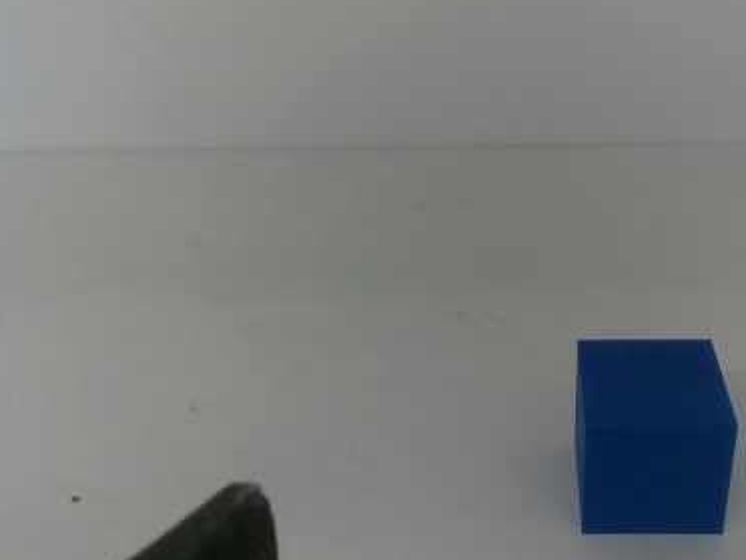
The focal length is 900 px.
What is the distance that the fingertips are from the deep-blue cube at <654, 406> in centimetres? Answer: The fingertips are 18.9 cm from the deep-blue cube at <654, 406>.
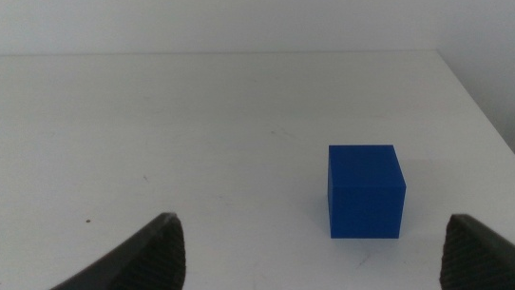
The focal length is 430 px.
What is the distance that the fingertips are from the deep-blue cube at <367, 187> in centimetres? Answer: The fingertips are 18.1 cm from the deep-blue cube at <367, 187>.
